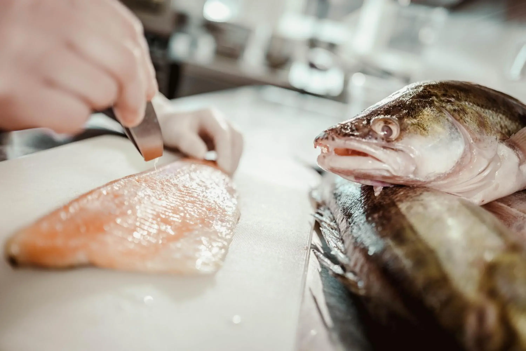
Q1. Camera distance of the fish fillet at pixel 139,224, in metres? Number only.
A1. 0.416

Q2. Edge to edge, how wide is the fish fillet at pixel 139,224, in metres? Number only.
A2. 0.091

